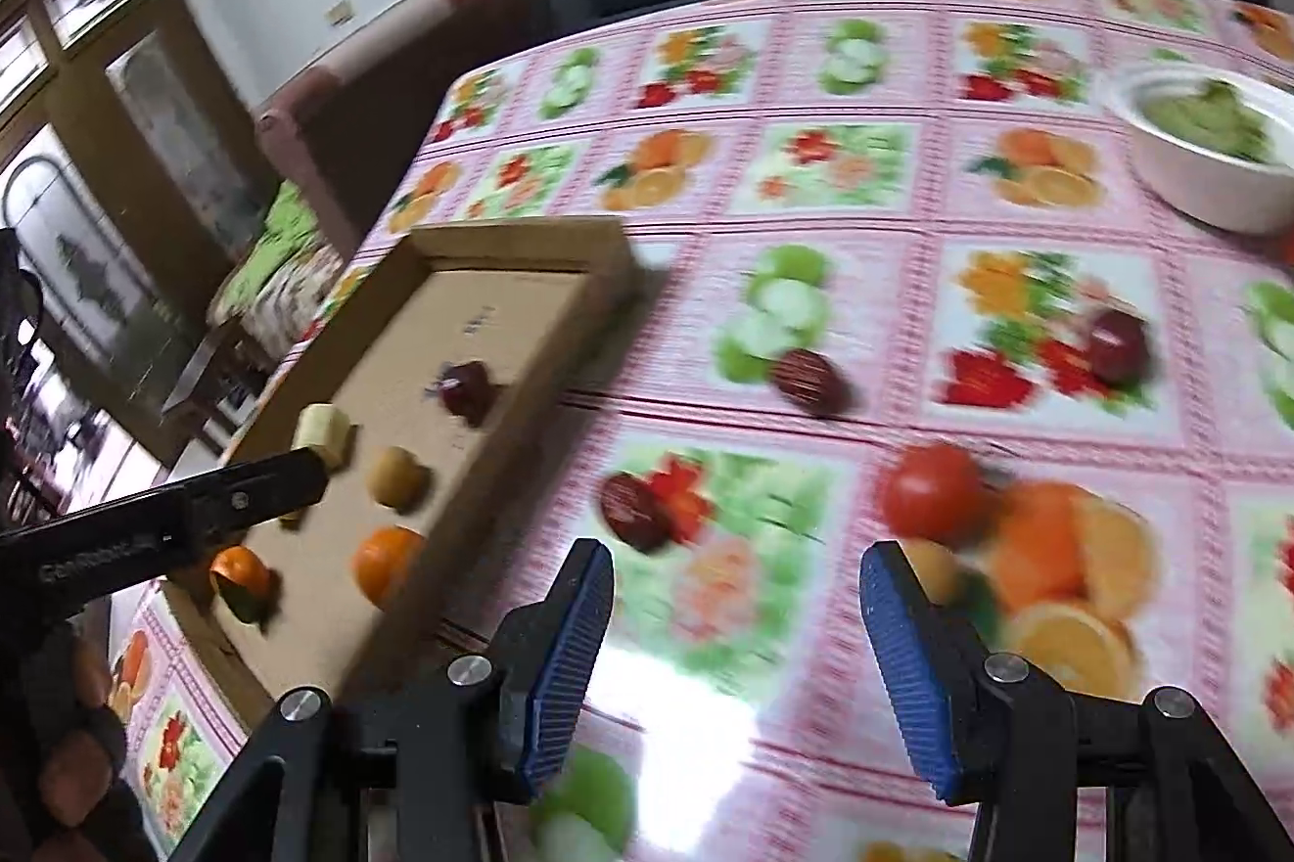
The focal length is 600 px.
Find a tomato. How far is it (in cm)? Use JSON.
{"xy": [937, 495], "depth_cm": 17.2}
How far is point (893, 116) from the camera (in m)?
0.349
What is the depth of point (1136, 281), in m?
0.224
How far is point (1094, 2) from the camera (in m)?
0.334
